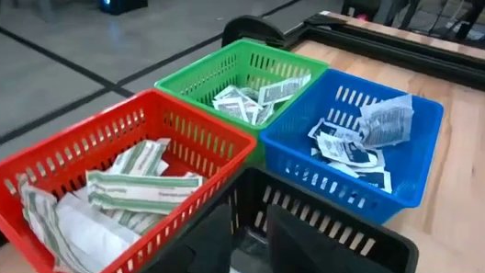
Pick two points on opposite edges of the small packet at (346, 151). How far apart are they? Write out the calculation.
Actual size ≈ 5.4 cm
Opposite edges: (317, 143), (376, 160)
Size in pixels = √((376 − 317)² + (160 − 143)²) = 61 px
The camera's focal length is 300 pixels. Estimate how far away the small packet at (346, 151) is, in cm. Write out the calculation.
Depth = focal length × actual size ÷ size in pixels = 300 × 5.4 ÷ 61 = 26.6 cm
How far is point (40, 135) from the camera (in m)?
1.579
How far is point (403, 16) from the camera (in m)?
2.227
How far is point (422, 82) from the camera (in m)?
0.428
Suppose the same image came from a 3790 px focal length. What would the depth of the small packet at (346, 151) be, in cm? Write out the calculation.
Depth = focal length × actual size ÷ size in pixels = 3790 × 5.4 ÷ 61 = 335.5 cm
